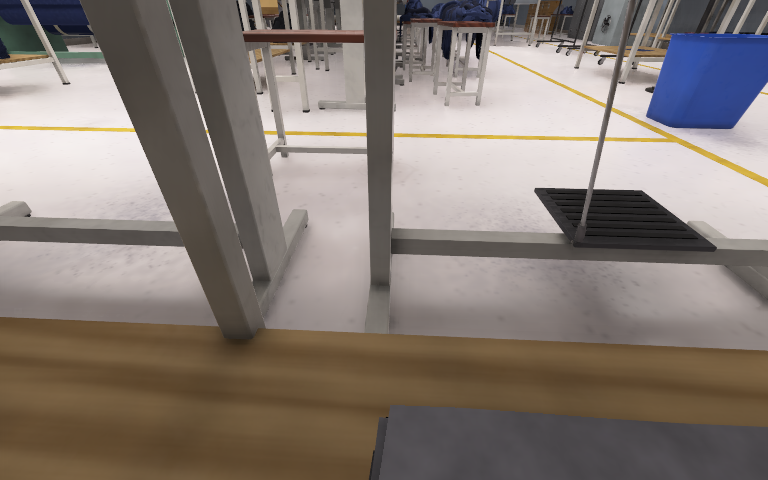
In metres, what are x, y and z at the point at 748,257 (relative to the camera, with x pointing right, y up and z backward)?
(0.714, -0.034, -0.642)

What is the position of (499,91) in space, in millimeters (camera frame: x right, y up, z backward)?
(906, 1164, -2569)

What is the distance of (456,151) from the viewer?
1.468 meters

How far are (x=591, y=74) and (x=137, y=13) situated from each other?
13.438 feet

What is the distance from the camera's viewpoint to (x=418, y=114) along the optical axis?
1.990 metres

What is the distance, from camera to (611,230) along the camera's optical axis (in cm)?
65.5

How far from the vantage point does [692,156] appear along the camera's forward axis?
1427mm

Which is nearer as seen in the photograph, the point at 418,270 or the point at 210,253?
the point at 210,253

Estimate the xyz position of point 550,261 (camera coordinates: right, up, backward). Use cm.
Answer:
(41.9, -5.4, -82.4)

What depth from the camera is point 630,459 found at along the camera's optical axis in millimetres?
108

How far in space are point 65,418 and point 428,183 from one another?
107.1 centimetres

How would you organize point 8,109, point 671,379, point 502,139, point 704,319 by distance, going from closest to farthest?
point 671,379 < point 704,319 < point 502,139 < point 8,109

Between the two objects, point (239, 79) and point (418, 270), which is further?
point (418, 270)

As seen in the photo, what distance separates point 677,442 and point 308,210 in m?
0.992

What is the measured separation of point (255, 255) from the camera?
651mm

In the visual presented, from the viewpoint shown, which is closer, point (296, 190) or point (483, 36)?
point (296, 190)

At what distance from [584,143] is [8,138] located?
2785 mm

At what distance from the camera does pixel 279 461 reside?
0.264m

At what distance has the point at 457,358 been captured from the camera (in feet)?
1.124

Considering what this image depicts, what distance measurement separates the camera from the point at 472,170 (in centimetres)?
129.4

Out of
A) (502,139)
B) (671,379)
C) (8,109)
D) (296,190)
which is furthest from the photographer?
(8,109)

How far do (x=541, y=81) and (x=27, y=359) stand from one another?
3.513 m

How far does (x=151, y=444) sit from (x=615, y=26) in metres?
8.036
